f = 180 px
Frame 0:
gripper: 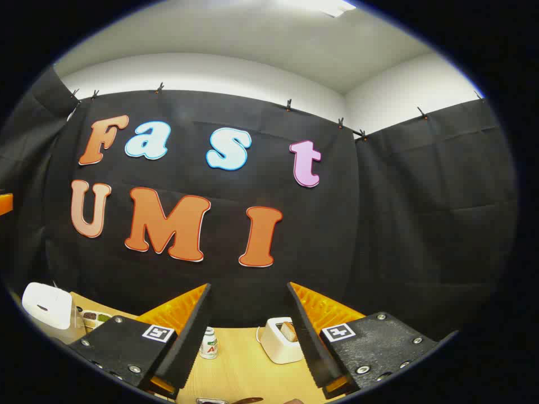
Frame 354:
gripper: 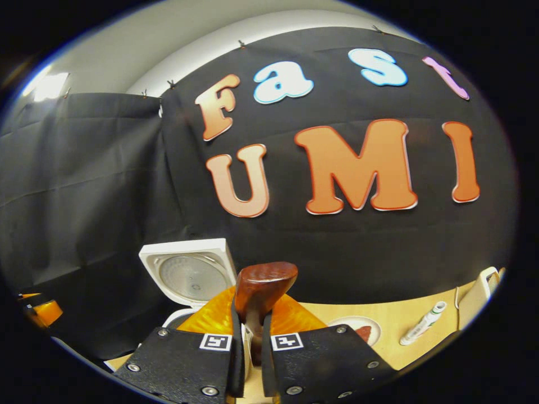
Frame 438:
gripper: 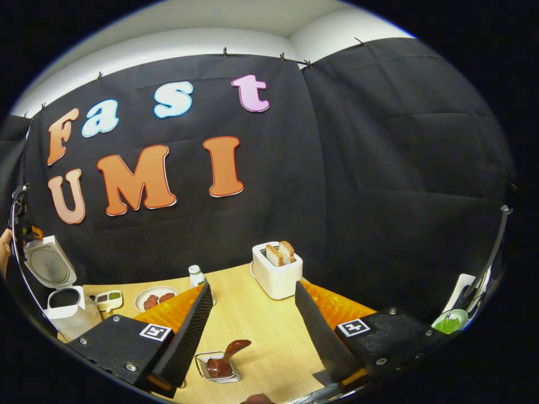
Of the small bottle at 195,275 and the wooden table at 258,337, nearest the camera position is the wooden table.
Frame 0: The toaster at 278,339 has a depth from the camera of 0.403 meters.
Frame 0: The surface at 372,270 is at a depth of 0.755 meters.
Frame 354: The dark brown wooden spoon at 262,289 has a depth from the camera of 0.080 meters.
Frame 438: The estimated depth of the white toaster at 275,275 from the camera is 0.489 meters.
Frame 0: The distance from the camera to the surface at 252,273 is 0.725 meters.
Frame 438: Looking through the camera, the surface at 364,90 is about 0.613 meters away.
